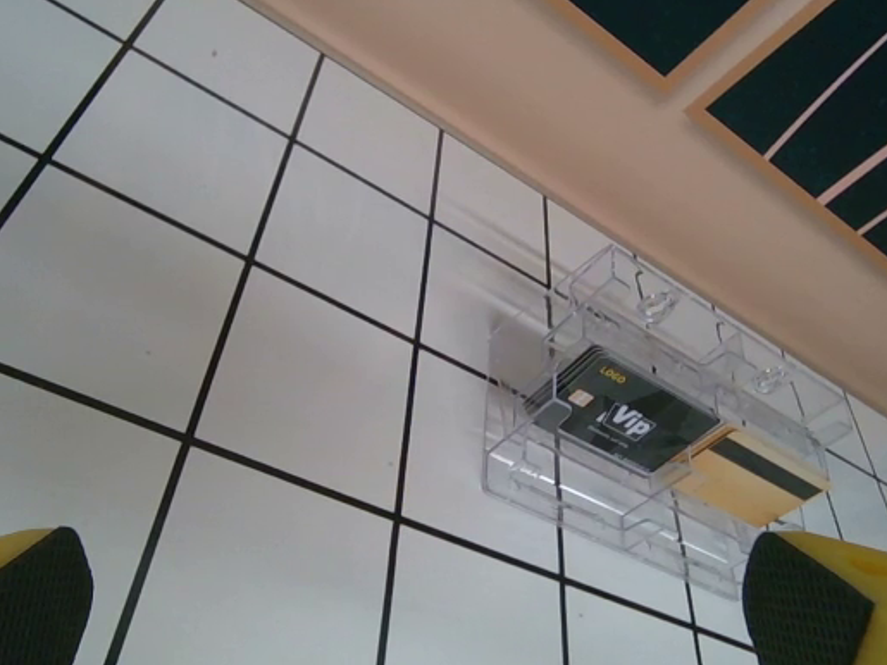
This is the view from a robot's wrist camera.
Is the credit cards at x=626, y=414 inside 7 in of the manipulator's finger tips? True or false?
False.
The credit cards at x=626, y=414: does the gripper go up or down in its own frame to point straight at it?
Down.
